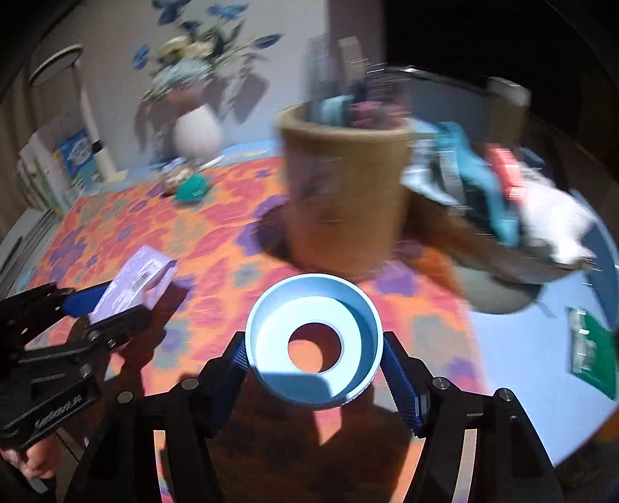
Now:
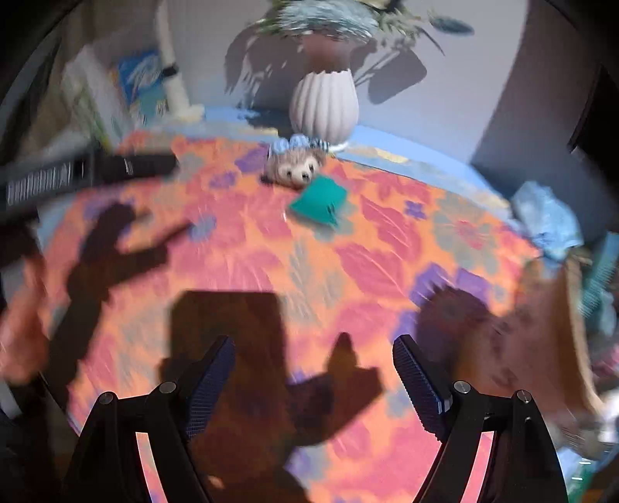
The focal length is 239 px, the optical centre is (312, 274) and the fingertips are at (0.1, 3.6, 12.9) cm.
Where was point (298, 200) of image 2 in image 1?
[177, 193]
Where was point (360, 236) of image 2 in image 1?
[220, 200]
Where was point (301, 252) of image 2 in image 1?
[181, 220]
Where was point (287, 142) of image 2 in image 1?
[170, 165]
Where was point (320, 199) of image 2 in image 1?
[189, 187]
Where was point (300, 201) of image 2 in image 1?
[178, 193]
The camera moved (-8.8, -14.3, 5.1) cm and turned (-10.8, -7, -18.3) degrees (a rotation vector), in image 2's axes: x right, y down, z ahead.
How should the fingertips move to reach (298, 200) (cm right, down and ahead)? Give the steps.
Match in image 1: (177, 193)
Lens distortion: too large to triangulate
Depth ≈ 21.8 cm
Right of the camera ≈ -1.3 cm
Down from the camera ≈ -7.0 cm
From the fingertips = (right, down, depth) - fingertips = (-1.3, -7.0, 21.8) - (0.1, 3.6, 12.9) = (-1.4, -10.6, 8.9) cm
Between the fingers? no
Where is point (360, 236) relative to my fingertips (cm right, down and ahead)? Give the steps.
Match in image 1: (220, 200)
Lens distortion: too large to triangulate
Depth ≈ 22.3 cm
Right of the camera = (x - centre x) * depth / focal length = (360 - 312) * 22.3 / 239 = 4.5 cm
Down from the camera = (y - centre y) * depth / focal length = (236 - 274) * 22.3 / 239 = -3.5 cm
From the fingertips = (right, down, depth) - fingertips = (4.5, -3.5, 22.3) - (0.1, 3.6, 12.9) = (4.4, -7.1, 9.4) cm
Between the fingers? no
